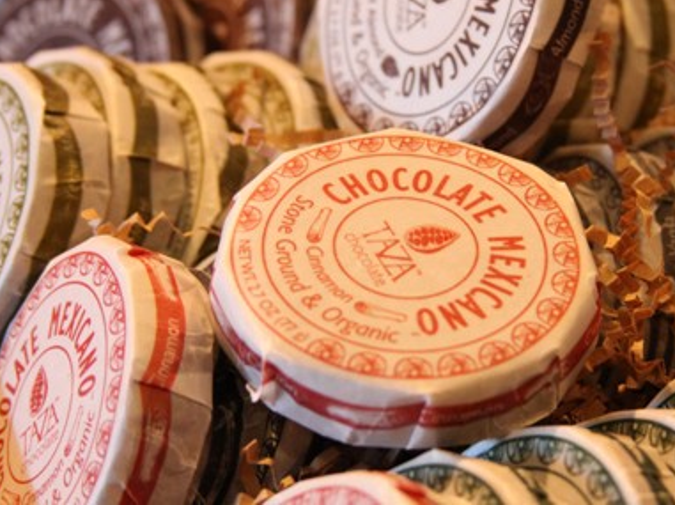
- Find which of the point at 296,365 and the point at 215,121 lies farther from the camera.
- The point at 215,121.
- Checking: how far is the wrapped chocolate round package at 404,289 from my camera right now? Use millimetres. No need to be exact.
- About 409 mm.
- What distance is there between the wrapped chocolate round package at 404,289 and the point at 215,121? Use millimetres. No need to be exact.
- About 112 mm.
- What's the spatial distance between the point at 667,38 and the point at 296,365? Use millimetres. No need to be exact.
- About 175 mm.
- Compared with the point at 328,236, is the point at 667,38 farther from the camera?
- Yes.
